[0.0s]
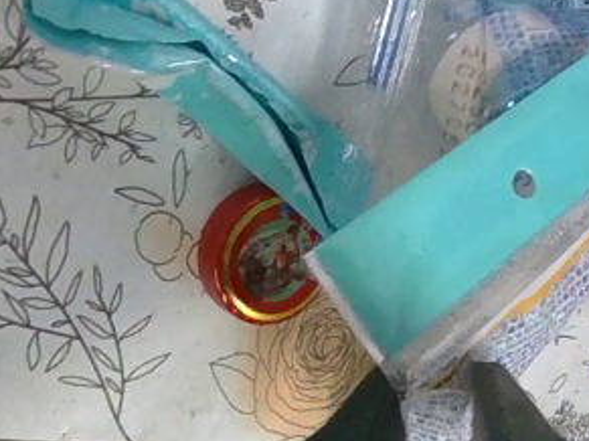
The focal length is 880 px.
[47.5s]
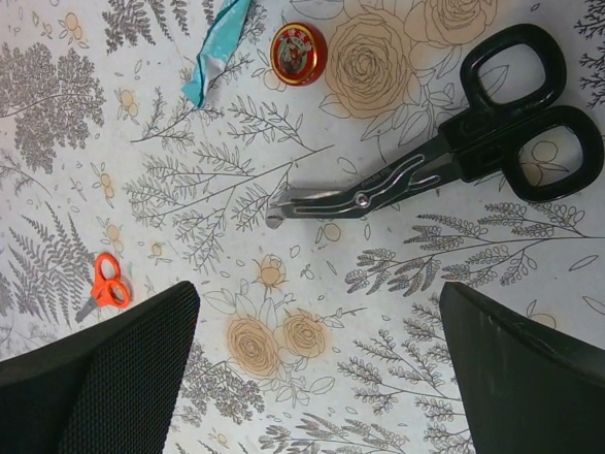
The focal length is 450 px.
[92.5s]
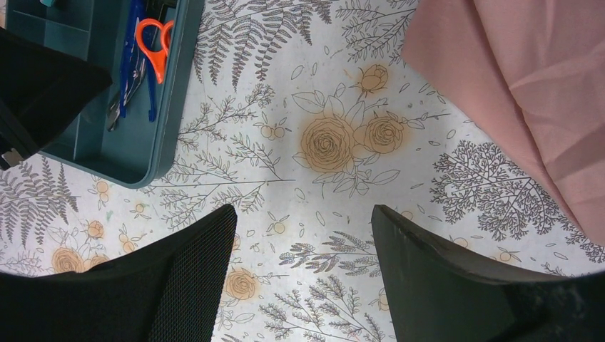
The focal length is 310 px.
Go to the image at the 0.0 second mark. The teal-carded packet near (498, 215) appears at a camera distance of 12.4 centimeters.
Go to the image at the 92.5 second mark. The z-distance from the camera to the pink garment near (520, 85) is 16.8 centimeters.
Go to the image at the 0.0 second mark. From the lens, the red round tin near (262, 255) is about 16.1 centimeters away.
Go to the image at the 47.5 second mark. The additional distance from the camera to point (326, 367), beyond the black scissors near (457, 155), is 7.3 centimeters.
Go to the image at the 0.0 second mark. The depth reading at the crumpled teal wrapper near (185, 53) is 13.8 centimeters.
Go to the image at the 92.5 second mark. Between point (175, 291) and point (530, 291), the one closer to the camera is point (530, 291).
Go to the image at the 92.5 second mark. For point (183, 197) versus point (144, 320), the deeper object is point (183, 197).
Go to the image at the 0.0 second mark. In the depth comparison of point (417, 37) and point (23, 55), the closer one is point (23, 55).
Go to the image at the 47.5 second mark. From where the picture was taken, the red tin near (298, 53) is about 19.1 centimeters away.
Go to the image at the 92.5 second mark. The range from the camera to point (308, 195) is 23.9 centimeters.
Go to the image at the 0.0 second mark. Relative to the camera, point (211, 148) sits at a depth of 15.8 centimeters.
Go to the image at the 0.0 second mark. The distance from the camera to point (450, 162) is 12.5 centimeters.
